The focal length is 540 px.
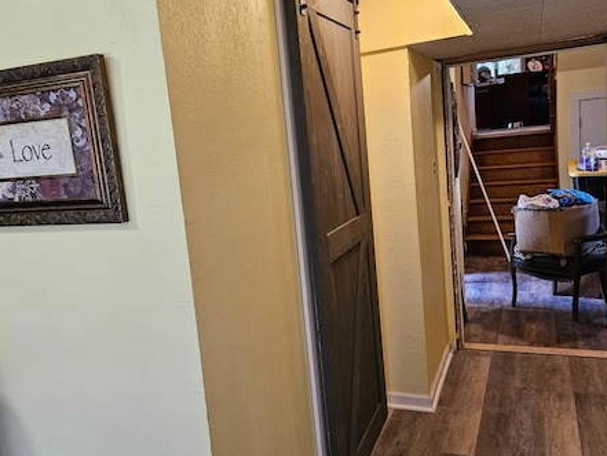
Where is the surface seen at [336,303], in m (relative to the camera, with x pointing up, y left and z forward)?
(-0.30, -0.13, 2.15)

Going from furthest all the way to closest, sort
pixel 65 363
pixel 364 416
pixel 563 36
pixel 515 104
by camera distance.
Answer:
1. pixel 515 104
2. pixel 563 36
3. pixel 364 416
4. pixel 65 363

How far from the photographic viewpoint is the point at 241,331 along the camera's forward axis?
1574 mm

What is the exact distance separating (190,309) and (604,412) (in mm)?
2386

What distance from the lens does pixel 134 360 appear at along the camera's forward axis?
1436 millimetres

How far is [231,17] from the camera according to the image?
1.56m

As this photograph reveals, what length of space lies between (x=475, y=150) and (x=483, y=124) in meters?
2.66

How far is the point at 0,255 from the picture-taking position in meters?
1.55

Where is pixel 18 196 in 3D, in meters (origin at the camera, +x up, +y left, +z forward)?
(0.09, 0.77, 1.44)

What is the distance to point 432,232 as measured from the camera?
322 centimetres

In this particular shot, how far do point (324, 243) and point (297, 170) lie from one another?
29 centimetres

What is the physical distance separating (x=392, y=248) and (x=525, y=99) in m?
7.49

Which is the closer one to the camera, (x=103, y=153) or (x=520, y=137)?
(x=103, y=153)

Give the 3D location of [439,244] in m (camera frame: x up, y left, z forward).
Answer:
(-0.10, -0.84, 3.41)

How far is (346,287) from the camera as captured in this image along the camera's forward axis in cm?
228

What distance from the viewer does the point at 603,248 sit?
4179 mm

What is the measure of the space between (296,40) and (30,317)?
4.01 feet

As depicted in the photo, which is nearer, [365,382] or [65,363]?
[65,363]

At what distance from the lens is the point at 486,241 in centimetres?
611

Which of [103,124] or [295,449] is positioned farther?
[295,449]

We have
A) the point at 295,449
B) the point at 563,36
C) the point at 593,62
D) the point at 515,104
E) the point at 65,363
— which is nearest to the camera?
the point at 65,363

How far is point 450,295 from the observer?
3.60 m

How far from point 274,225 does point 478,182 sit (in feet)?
17.2
